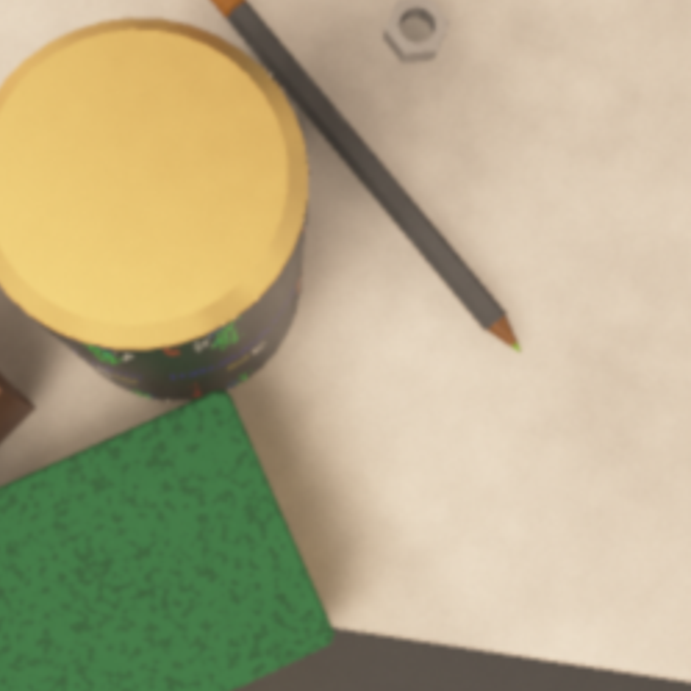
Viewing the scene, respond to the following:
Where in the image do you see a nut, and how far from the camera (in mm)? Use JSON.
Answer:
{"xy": [414, 12], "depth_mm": 399}

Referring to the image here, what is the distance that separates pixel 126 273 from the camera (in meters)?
0.268

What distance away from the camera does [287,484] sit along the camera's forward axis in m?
0.386

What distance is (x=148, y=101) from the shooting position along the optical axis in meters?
0.272

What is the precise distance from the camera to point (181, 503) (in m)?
0.348

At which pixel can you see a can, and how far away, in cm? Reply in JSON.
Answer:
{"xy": [145, 203], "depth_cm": 27.0}

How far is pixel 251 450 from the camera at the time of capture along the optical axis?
0.350m

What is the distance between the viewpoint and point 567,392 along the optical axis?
392 mm

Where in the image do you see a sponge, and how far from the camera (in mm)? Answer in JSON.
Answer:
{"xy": [81, 606], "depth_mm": 344}

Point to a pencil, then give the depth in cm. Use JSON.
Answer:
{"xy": [359, 156], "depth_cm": 39.0}
